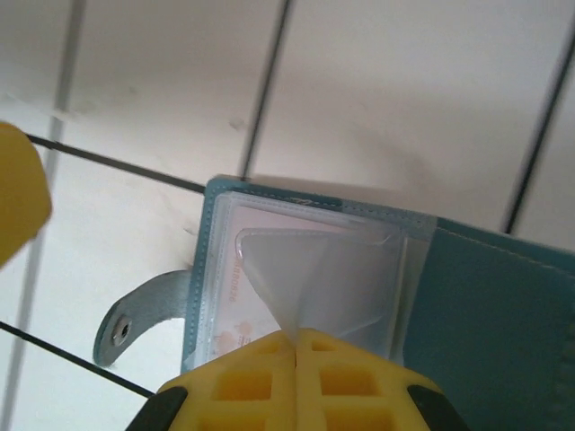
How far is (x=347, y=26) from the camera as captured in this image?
13.2 centimetres

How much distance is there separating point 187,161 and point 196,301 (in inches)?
2.38

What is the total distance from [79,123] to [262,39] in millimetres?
96

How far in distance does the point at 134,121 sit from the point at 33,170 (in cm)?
11.0

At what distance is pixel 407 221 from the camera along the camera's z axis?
127 mm

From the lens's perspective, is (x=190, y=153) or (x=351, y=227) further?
(x=190, y=153)

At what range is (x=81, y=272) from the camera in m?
0.17

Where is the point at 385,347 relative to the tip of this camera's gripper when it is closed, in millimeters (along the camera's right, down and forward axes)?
(32, 11, 30)

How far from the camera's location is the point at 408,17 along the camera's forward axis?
127mm

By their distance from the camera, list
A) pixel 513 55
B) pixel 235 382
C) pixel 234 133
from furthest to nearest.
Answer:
pixel 234 133
pixel 513 55
pixel 235 382

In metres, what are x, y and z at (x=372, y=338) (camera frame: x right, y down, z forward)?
(0.029, 0.041, 0.122)

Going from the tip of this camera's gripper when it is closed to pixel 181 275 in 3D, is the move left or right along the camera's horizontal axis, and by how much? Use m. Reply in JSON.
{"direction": "left", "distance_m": 0.047}

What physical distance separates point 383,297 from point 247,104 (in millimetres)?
92

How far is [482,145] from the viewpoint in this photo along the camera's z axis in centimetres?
12.3

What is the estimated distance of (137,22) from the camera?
0.15 m

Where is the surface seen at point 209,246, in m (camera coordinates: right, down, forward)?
(-0.033, 0.011, 0.150)

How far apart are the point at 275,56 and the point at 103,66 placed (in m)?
0.08

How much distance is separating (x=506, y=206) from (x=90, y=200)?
0.576 feet

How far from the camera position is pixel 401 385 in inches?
2.46

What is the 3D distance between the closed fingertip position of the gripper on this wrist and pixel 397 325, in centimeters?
4.8

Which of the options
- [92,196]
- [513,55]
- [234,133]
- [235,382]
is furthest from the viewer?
[92,196]

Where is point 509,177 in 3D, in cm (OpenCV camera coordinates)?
(7.7, -1.4, 12.1)

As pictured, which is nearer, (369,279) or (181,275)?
(369,279)

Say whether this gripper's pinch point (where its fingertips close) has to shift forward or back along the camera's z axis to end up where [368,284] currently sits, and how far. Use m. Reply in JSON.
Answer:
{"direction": "forward", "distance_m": 0.032}

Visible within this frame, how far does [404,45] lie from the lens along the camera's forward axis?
128mm

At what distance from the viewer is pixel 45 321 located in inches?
7.05

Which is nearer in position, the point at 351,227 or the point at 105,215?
the point at 351,227
